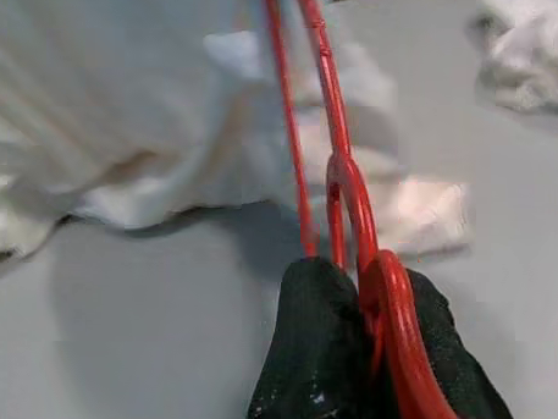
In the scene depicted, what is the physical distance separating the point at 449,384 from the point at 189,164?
0.820ft

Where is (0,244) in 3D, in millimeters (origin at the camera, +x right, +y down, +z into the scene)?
(-190, 25, 352)

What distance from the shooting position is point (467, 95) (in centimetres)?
42.7

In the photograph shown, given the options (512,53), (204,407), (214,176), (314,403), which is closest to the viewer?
(314,403)

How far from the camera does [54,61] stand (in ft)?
0.929

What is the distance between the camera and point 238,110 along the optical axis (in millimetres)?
251

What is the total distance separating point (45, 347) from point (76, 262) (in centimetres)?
7.0

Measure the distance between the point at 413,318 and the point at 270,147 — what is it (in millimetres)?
192

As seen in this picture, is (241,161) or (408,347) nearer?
(408,347)

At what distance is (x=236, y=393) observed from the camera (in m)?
0.233

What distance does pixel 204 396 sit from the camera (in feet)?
0.775

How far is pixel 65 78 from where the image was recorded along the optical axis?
290 millimetres

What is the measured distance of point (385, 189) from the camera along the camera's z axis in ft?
0.853

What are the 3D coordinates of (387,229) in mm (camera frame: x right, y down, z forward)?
(60, 11, 267)

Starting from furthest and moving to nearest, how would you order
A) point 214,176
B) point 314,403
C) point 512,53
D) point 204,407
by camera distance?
point 512,53
point 214,176
point 204,407
point 314,403

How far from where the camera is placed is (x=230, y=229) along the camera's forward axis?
1.066 feet

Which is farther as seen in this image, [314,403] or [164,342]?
[164,342]

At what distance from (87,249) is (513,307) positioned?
272mm

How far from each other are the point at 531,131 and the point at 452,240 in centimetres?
14.5

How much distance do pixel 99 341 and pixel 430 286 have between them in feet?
0.794

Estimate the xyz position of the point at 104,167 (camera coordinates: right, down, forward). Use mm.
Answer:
(-115, -27, 338)

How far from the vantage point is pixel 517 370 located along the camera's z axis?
209 millimetres

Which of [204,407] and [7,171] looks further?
[7,171]
